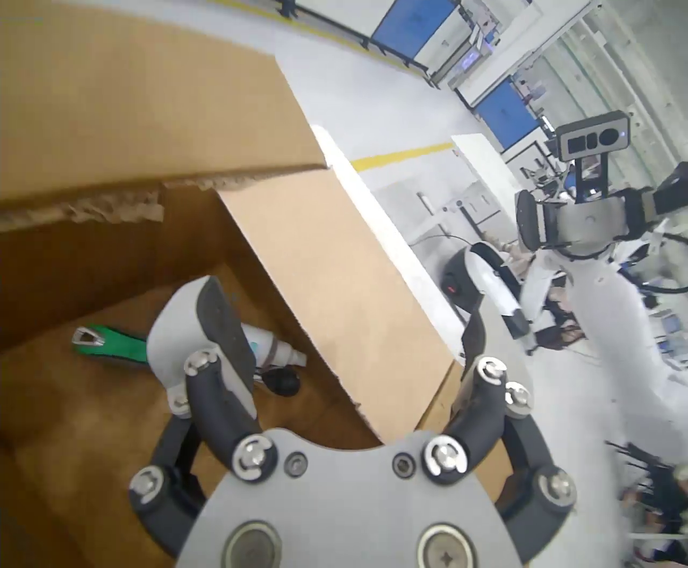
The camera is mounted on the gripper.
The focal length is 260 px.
Distance from camera to the point at [421, 240] minus distance to the white tube at [270, 347]: what is it? I need it in metres. Answer in JSON.
Answer: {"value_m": 1.694}
does the point at [92, 252] sit further than 0.1 metres away from the lens
Answer in JSON.
Answer: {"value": true}
Depth of the point at [567, 137] from the viewer? I need it in metres. Answer in JSON.
Answer: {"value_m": 0.261}
Order the point at [128, 454] and the point at [497, 279] by distance to the camera: which is closest? Answer in JSON.
Answer: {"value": "point at [128, 454]"}
